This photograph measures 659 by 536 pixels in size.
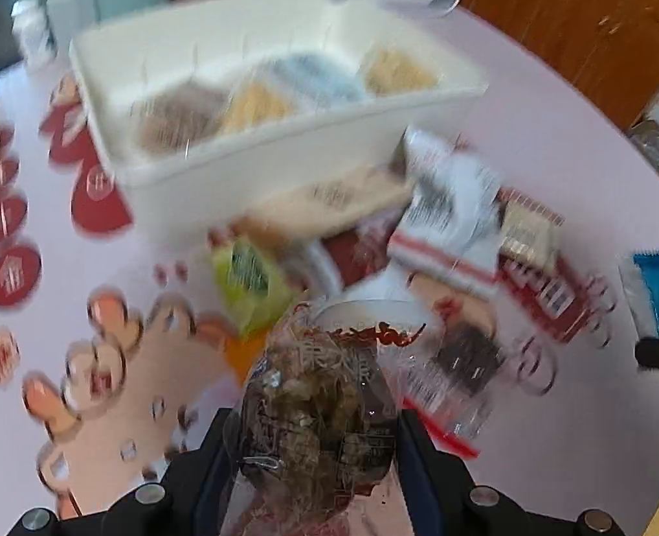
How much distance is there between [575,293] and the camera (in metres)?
0.312

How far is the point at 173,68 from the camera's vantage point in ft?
1.216

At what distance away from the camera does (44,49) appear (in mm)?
371

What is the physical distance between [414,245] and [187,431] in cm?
19.0

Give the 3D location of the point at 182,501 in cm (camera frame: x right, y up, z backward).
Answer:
(-3.0, -4.6, -6.6)

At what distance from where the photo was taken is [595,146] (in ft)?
1.591

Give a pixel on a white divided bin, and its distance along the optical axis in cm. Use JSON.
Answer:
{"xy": [287, 165], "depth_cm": 26.0}

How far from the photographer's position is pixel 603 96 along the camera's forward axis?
4.657ft

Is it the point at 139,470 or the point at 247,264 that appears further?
the point at 247,264

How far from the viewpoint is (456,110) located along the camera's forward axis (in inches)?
12.35

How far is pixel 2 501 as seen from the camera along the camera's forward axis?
149 millimetres

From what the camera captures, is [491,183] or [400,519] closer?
[400,519]

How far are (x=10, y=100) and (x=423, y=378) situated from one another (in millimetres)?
551

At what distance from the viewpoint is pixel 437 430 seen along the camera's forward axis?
22.4cm

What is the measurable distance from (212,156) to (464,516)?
8.13 inches

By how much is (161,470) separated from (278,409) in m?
0.143

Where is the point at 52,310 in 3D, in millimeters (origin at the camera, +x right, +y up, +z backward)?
(-189, -24, -224)
